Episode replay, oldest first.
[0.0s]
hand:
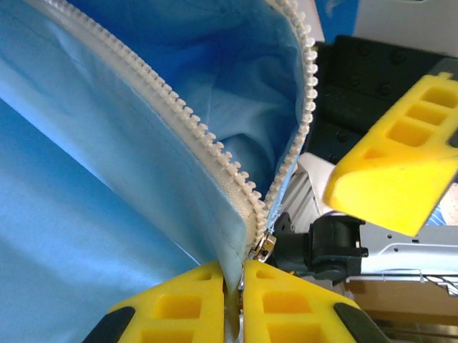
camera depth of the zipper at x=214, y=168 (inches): 3.1
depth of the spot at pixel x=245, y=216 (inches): 3.1
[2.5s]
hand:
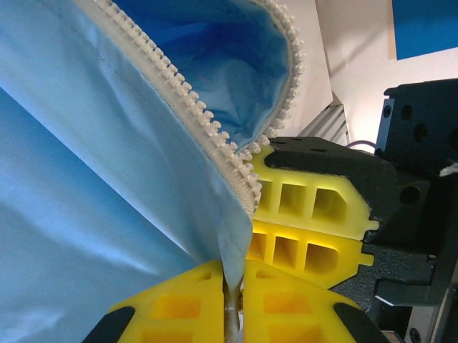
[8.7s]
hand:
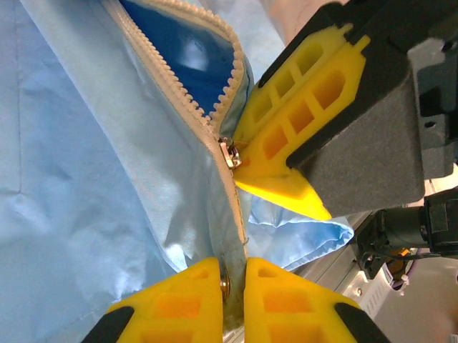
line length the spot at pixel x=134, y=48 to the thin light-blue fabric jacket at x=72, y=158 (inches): 4.5
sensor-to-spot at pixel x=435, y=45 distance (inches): 2.4
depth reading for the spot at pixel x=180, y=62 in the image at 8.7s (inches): 5.2
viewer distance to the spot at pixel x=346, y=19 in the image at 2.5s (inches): 23.6
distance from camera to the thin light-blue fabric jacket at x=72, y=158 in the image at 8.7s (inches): 7.3
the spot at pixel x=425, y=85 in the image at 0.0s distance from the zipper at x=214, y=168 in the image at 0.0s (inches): 3.4
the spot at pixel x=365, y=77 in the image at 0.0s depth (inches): 5.6
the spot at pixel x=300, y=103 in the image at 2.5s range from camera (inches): 20.3
